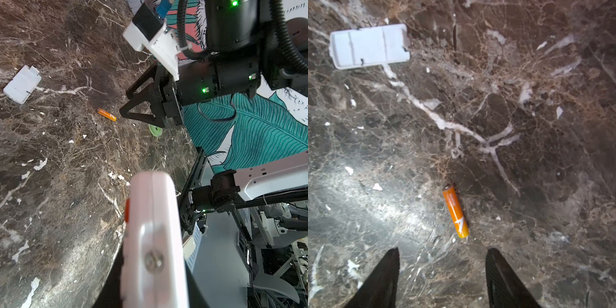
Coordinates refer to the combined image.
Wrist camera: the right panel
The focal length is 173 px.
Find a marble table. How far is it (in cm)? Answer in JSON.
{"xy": [570, 159], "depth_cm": 14.4}
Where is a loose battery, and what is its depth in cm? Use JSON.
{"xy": [455, 212], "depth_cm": 14.6}
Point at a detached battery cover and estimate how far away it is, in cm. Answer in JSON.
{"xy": [370, 45], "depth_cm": 13.5}
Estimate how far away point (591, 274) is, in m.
0.16
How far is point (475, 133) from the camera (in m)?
0.14
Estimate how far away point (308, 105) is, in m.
0.15
